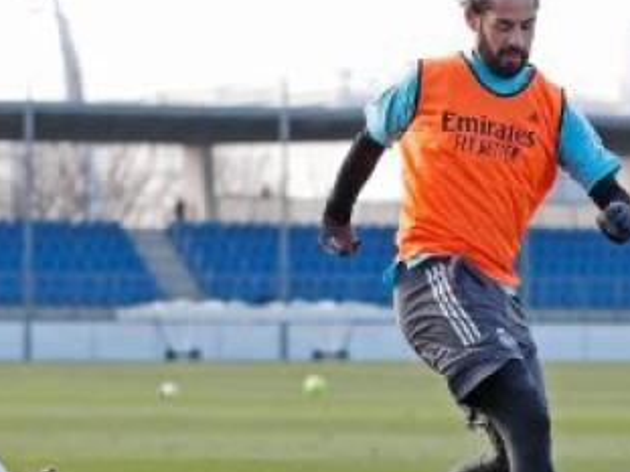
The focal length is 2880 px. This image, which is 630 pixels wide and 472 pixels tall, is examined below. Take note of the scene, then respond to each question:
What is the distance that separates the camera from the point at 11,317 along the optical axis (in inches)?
2415

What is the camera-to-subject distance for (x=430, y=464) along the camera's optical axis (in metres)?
18.3

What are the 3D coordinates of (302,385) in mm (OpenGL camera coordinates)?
(-156, -1920, -36901)

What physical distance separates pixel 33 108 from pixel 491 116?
50.2 meters

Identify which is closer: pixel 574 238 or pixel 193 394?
pixel 193 394

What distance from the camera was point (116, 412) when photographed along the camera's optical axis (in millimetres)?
27753

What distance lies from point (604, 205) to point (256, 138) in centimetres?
5511

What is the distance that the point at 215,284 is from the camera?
64.4 m

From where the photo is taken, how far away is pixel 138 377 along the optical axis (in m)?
41.3

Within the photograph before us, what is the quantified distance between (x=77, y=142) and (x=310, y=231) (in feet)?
21.0

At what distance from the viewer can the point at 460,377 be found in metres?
8.94

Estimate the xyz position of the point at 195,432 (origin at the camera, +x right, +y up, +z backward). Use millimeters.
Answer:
(-958, -1576, -23085)

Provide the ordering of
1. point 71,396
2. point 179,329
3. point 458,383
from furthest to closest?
point 179,329, point 71,396, point 458,383

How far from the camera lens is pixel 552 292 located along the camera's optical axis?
65.1 metres

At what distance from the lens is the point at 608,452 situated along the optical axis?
1959 cm

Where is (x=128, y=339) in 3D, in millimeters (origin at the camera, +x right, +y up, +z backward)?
(-3758, -2084, -58046)

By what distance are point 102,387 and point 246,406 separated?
7007mm

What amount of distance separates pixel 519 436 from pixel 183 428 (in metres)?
15.3

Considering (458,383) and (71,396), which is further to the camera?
(71,396)

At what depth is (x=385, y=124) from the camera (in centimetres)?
922

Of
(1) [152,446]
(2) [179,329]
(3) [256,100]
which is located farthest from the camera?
(3) [256,100]

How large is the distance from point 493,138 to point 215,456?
10311 mm

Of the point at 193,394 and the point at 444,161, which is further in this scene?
the point at 193,394
